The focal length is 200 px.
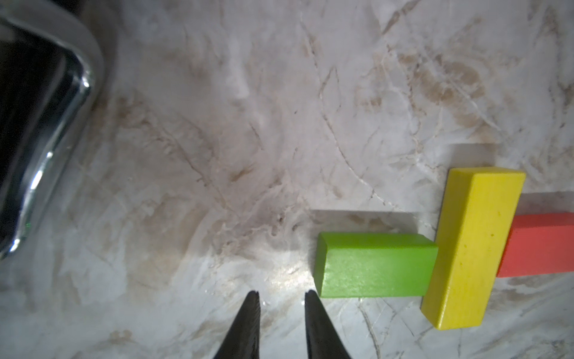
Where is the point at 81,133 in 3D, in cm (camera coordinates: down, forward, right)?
(-2.1, 8.7, -8.7)

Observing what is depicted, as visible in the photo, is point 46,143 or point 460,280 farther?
point 460,280

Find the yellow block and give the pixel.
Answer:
[471,224]

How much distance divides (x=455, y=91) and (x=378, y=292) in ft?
0.333

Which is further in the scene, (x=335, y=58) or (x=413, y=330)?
(x=413, y=330)

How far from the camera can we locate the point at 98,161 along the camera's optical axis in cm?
9.0

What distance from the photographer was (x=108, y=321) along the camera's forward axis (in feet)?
0.363

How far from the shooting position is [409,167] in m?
0.106

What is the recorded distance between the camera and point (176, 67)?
84 mm

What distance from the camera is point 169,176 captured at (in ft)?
0.311

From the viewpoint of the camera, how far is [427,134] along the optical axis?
10.2cm

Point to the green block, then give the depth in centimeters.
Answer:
[376,264], 10.1 centimeters

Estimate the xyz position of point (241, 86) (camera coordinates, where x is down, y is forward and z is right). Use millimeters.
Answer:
(-41, 89, -18)

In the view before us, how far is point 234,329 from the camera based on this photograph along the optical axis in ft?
0.232

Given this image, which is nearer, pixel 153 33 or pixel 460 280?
pixel 153 33

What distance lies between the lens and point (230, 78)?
87 millimetres

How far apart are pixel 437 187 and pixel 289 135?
3.40 inches

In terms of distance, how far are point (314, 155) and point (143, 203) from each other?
8.6 centimetres

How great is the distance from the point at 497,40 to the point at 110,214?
0.198 meters
